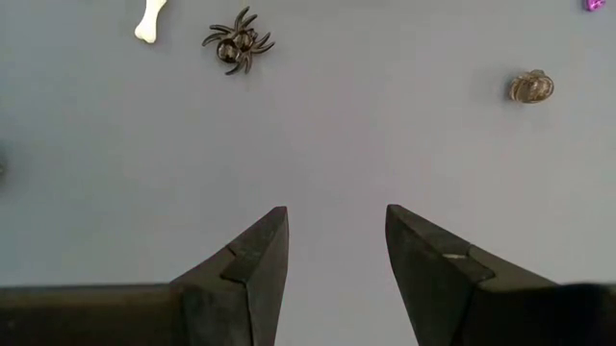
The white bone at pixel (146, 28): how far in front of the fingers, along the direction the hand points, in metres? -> 0.067
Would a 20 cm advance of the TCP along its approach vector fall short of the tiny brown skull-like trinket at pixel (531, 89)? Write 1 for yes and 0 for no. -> 0
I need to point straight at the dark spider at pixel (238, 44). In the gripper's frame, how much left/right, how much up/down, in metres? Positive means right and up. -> (-0.045, 0.061)
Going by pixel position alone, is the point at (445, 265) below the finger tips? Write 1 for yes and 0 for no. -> 1
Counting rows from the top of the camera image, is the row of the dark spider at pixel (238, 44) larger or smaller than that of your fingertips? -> smaller
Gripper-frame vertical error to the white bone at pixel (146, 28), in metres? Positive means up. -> 0.068
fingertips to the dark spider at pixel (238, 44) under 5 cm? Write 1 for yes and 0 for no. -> 0
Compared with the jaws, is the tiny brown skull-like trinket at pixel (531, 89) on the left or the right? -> right
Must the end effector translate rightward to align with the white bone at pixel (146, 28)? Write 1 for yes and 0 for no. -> 0
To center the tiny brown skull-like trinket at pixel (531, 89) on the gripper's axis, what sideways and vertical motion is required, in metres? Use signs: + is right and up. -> (0.124, 0.037)
